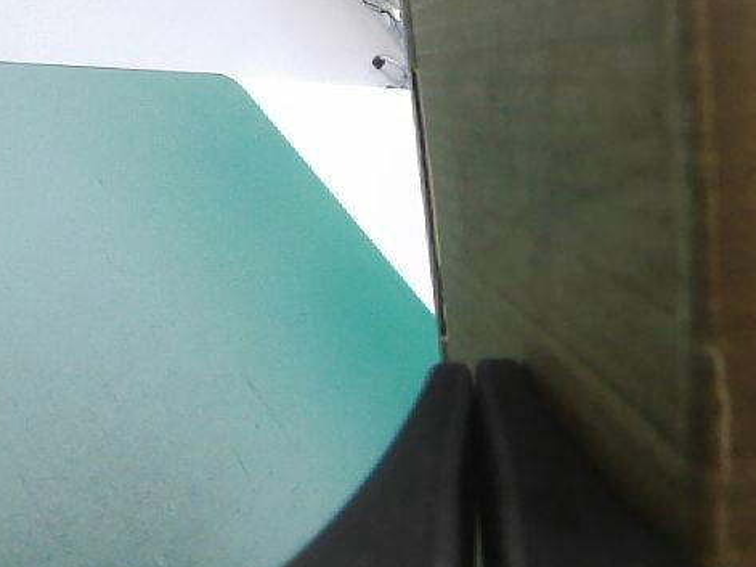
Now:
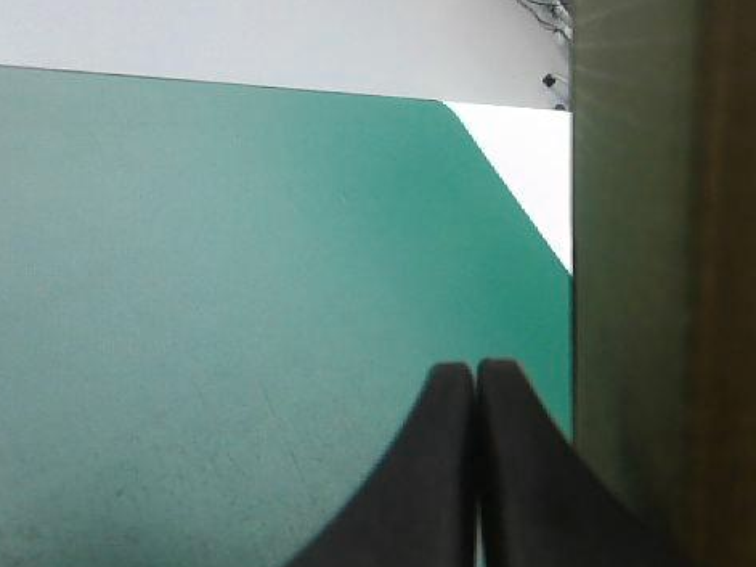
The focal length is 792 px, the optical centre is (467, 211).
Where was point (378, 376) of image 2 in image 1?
[138, 373]
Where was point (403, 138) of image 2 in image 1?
[176, 113]
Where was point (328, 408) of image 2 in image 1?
[70, 415]
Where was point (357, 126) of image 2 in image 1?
[115, 100]
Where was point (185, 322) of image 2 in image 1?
out of view
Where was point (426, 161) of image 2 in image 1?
[205, 137]
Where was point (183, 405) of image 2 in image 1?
out of view
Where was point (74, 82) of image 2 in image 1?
out of view
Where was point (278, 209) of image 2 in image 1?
[6, 196]
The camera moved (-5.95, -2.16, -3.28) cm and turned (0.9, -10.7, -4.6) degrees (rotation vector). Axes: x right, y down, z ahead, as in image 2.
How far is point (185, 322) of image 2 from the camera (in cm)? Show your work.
Match in image 1: out of view, so can't triangulate
Depth ≈ 52.6 cm
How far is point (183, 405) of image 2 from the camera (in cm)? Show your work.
Match in image 1: out of view, so can't triangulate
Depth ≈ 48.7 cm
